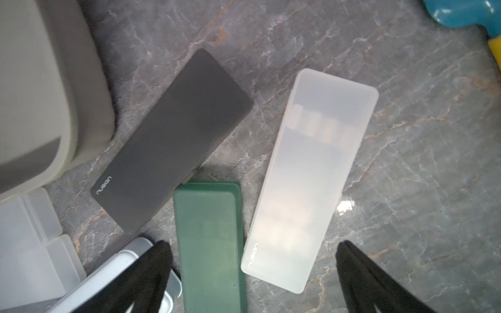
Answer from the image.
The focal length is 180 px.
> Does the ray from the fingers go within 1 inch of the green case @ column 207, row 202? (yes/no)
no
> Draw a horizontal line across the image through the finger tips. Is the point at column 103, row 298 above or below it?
below
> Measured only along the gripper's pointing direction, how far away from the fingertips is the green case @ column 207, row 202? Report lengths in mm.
76 millimetres
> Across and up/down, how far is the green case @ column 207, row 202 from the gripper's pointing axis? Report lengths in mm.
46 millimetres to the left, 35 millimetres down
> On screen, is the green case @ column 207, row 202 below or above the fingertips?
above
